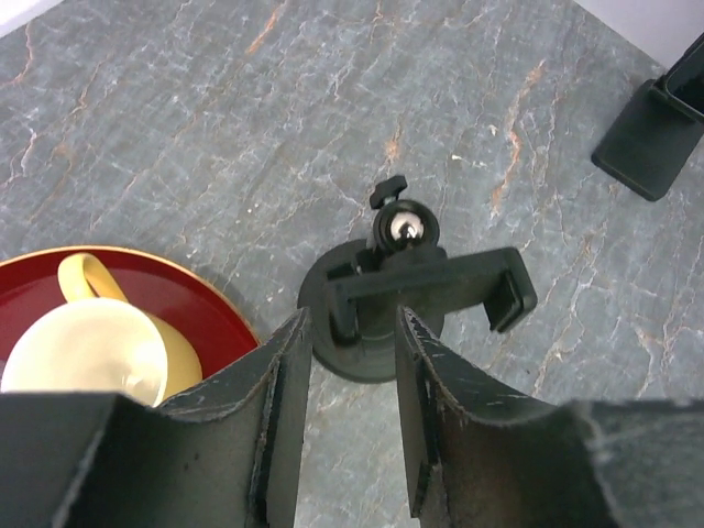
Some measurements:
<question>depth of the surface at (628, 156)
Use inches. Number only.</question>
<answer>15.1</answer>
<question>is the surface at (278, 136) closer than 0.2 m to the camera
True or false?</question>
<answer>False</answer>
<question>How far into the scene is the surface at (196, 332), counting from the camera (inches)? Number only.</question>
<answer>12.7</answer>
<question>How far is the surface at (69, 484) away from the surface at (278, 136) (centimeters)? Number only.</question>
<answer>37.6</answer>
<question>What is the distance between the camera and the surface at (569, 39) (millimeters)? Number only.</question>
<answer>429</answer>
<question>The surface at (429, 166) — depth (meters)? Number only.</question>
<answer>0.379</answer>
